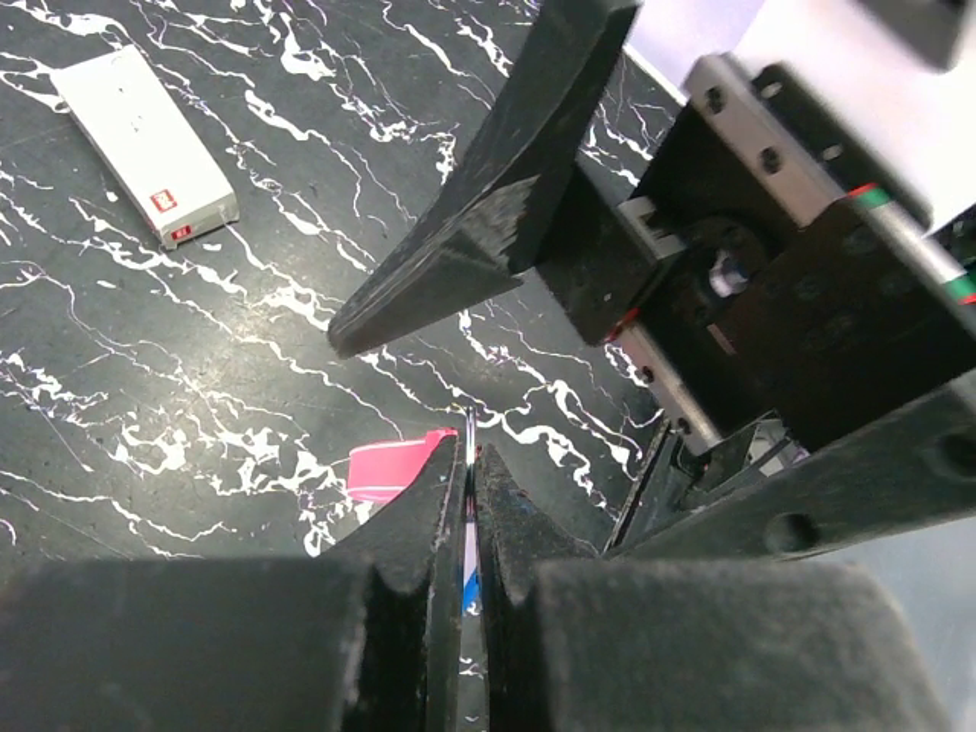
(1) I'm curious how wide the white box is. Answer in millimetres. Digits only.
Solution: 55
